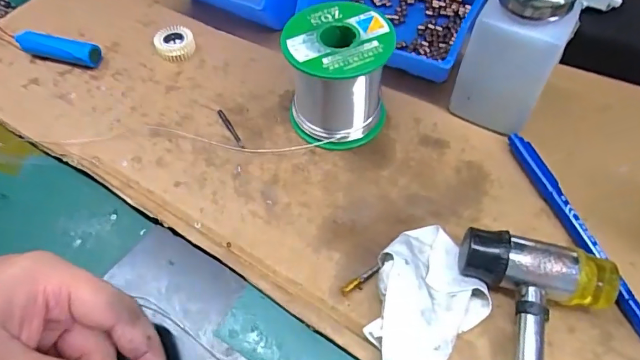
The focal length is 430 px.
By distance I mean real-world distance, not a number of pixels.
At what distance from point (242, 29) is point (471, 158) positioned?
0.728 ft

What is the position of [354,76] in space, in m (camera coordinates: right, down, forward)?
(0.020, -0.060, 0.247)

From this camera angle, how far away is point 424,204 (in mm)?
274

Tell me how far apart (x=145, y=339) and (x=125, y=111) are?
0.187 meters

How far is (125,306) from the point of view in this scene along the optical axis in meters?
0.207

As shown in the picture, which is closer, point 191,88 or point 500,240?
point 500,240

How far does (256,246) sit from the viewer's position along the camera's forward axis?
25.8 cm

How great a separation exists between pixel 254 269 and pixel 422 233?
10.3cm

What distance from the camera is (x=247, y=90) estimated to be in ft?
1.091

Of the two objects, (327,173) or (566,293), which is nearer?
(566,293)

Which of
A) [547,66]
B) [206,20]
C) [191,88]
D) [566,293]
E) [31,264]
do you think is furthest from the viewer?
[206,20]

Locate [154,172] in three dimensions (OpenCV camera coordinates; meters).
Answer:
(-0.114, -0.005, 0.295)

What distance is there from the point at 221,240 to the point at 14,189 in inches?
6.37

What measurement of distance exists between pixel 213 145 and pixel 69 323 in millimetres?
142

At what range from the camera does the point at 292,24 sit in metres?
0.270

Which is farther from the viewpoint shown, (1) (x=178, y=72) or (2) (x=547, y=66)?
(1) (x=178, y=72)

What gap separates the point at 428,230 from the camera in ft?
0.854

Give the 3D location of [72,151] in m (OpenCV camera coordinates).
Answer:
(-0.178, -0.021, 0.305)

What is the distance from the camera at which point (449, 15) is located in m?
0.370

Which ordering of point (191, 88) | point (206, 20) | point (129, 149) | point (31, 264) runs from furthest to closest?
point (206, 20) → point (191, 88) → point (129, 149) → point (31, 264)

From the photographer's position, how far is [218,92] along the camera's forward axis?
33.4cm

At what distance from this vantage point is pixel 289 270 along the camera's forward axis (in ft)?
0.822

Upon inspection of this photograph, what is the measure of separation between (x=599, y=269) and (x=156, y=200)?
261 millimetres
